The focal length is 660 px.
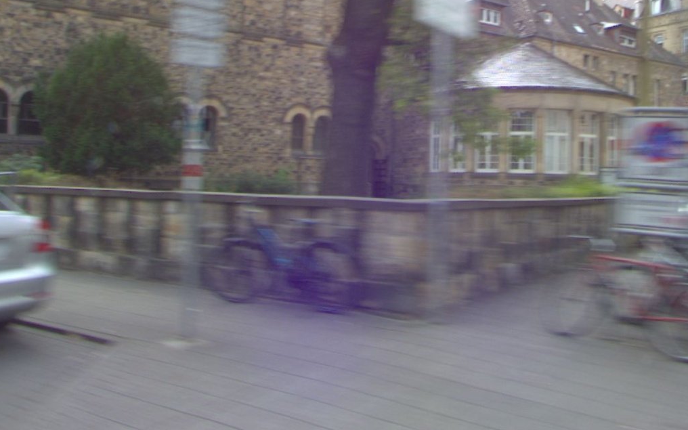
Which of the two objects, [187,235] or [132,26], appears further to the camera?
[132,26]

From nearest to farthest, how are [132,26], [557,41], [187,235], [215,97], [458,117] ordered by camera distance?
1. [187,235]
2. [458,117]
3. [132,26]
4. [215,97]
5. [557,41]

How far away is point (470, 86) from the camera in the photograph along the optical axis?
12.7 m

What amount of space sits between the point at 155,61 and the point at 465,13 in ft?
57.0

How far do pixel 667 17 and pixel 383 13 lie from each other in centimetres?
5411

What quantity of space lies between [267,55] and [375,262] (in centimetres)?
2065

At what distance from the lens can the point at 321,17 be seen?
2718cm

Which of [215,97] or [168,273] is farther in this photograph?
[215,97]

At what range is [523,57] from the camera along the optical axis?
29046 mm

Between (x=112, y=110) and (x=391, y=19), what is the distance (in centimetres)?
1243

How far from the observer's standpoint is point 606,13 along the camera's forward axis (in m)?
42.4

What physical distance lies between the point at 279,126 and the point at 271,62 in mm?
2473

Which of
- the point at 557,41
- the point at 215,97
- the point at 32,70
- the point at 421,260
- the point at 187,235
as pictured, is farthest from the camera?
the point at 557,41

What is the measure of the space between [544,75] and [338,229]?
22543mm

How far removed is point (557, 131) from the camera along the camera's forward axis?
87.3 feet

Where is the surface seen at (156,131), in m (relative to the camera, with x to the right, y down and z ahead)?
(-5.79, -2.52, 21.02)

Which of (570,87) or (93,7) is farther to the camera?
(570,87)

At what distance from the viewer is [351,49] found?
12.0 m

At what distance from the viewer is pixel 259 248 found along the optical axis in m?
6.98

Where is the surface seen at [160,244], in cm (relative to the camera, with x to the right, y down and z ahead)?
(-231, 34, 868)

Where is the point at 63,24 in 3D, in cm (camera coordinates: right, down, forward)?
(-924, -610, 2242)

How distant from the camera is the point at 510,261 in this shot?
28.3 feet

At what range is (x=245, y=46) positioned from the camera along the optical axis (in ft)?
83.8
